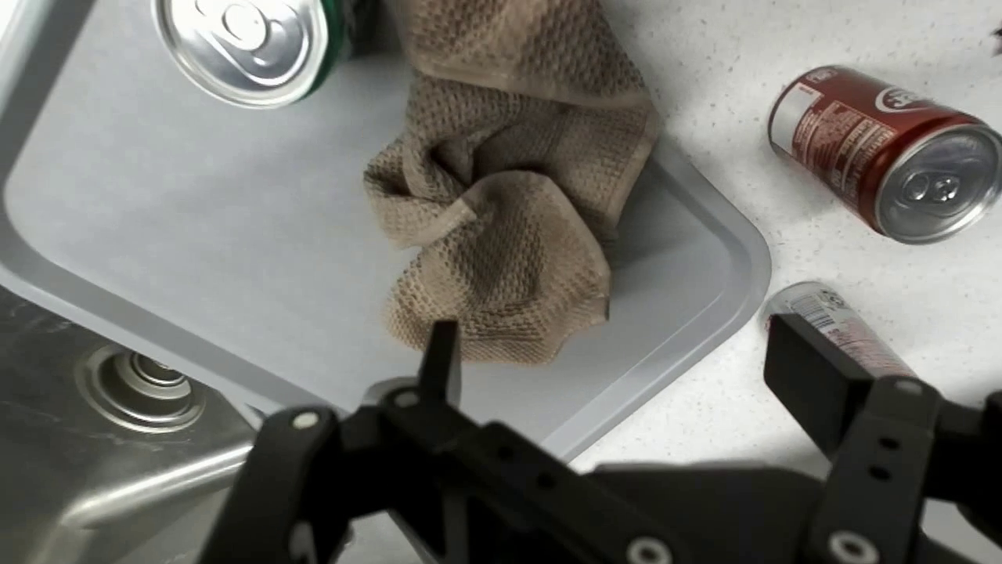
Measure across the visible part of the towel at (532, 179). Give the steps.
Physical size ≈ 13.3 cm
Opposite edges: (377, 155), (626, 195)
Apparent size = √((626 - 377)² + (195 - 155)²) = 252 px
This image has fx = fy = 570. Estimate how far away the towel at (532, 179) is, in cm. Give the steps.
Distance from the camera = focal length × physical size / apparent size = 570 × 13.3 / 252 = 30.1 cm
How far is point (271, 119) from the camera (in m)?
0.302
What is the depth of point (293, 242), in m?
0.340
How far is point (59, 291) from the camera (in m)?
0.334
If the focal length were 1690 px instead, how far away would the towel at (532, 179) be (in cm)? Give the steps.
Distance from the camera = focal length × physical size / apparent size = 1690 × 13.3 / 252 = 89.2 cm
